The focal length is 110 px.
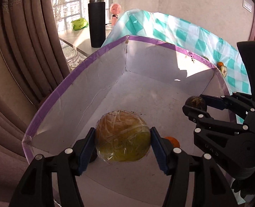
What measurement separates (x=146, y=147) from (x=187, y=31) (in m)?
0.57

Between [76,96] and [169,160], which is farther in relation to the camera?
[76,96]

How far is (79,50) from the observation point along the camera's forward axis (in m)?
0.40

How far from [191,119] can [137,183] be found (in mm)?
142

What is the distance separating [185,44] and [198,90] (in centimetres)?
29.4

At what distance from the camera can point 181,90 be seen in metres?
0.29

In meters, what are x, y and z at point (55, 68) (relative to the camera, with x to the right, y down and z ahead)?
(-0.468, -0.227, 0.576)

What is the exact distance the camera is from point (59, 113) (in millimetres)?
141

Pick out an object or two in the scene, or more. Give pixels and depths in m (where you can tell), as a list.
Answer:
- gridded window (81, 1)
- tall black flask (97, 22): 0.316 m
- wrapped yellow fruit (122, 136): 0.092 m
- box (81, 69): 0.162 m
- white sill (76, 38): 0.492 m

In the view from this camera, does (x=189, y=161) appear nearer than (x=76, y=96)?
Yes

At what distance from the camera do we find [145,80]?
0.30 meters

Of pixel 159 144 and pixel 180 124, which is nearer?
pixel 159 144

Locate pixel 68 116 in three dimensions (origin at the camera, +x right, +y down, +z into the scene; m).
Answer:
(-0.099, 0.022, 0.165)

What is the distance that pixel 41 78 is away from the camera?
0.52 metres

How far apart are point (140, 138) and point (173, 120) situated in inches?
6.70

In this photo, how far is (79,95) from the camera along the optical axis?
177mm

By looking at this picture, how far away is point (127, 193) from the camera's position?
14.5 cm

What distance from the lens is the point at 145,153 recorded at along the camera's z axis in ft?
0.32
